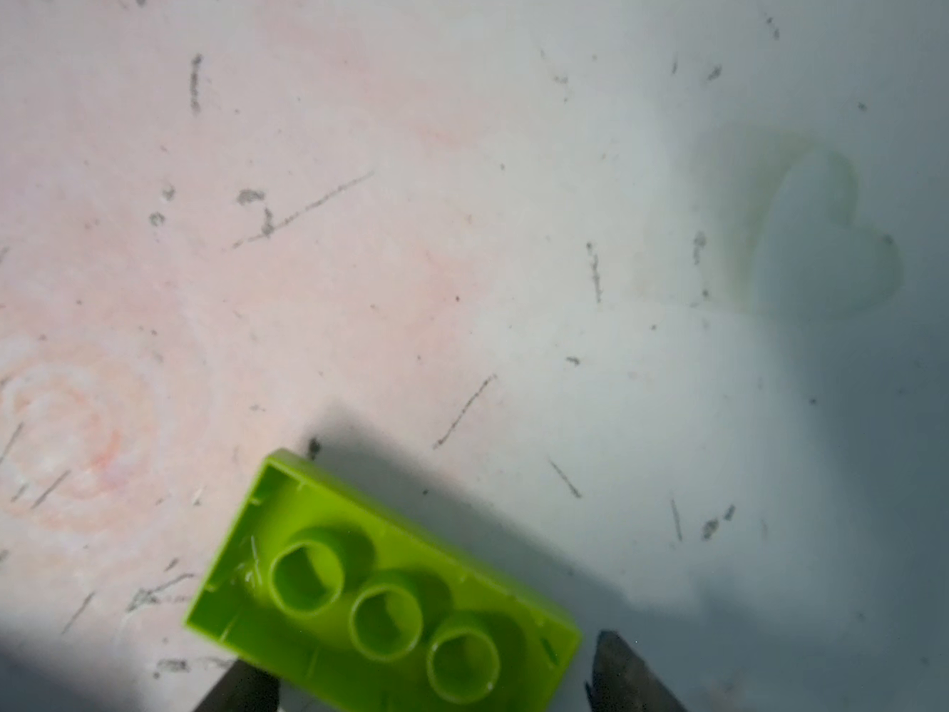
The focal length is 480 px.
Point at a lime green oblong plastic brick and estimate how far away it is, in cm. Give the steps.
Pixel: (336, 598)
Edge pixels: (229, 535), (547, 704)
Span in the image = sqrt((547 - 229)^2 + (704 - 535)^2) = 360 px
Real span: about 6.4 cm
Distance = focal length * real span / span in the image = 480 * 6.4 / 360 = 8.5 cm
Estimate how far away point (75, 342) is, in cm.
9.4
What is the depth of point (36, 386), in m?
0.09
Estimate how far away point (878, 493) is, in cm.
10.5
